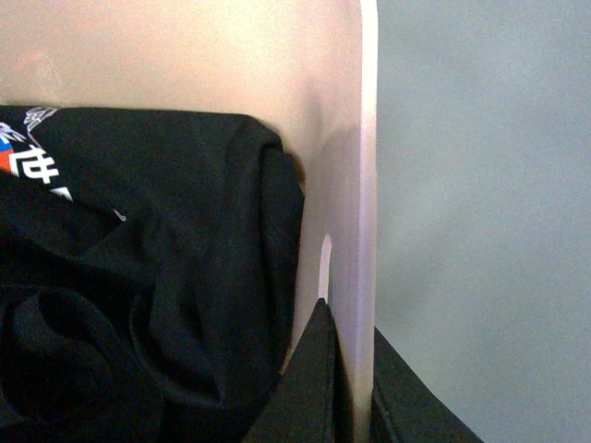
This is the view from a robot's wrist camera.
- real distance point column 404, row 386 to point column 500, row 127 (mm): 339
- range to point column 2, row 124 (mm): 235
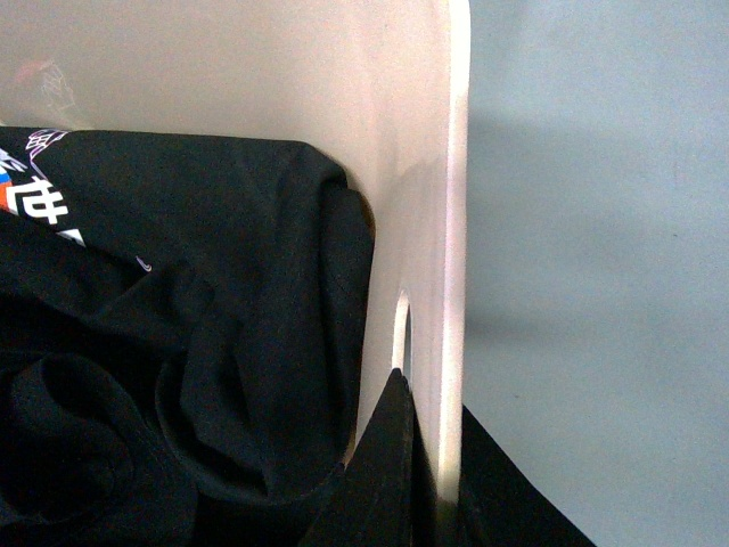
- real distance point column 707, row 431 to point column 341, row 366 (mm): 282
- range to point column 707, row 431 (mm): 310
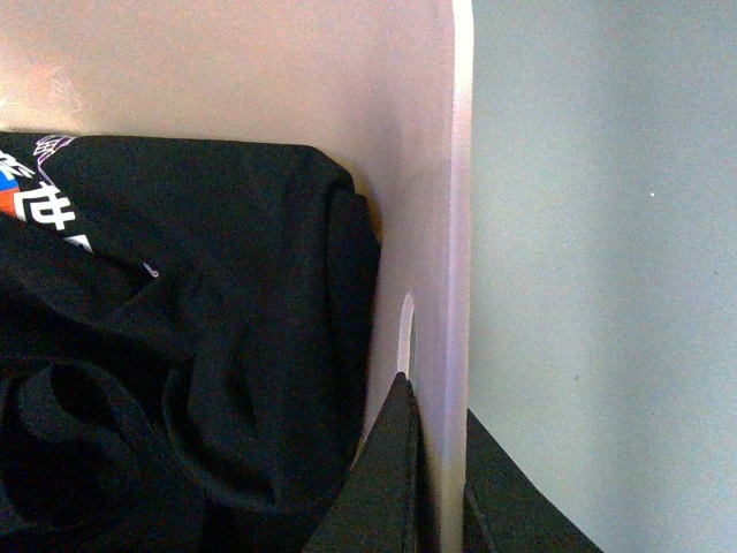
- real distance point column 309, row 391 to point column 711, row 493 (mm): 299
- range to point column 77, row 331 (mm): 228
